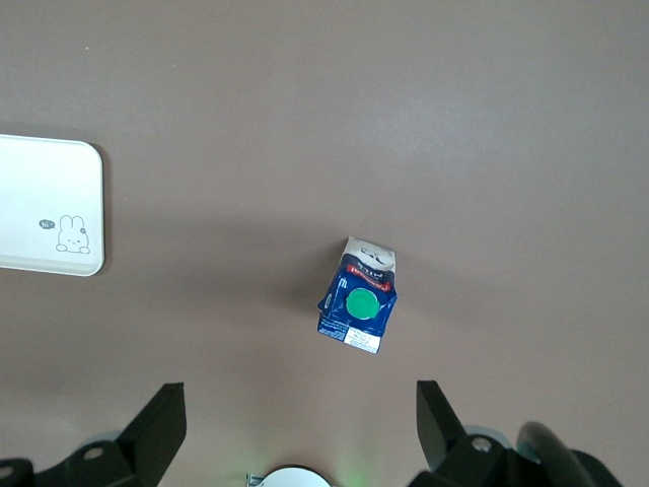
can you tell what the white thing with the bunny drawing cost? can't tell from the photo
What's the sideways correction so the jaws line up with the milk @ (357, 299) in centimetres? 4.6 centimeters to the right
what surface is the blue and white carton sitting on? a plain grey-beige tabletop
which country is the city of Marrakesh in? Marrakesh is in Morocco.
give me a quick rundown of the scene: A small blue and white carton with a green cap sits near the middle of a plain grey-beige surface. A white, round-cornered object with a bunny drawing is partly in view at the left edge. Black gripper parts show along the bottom.
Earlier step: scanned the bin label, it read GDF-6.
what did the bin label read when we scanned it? The bin label read GDF-6.
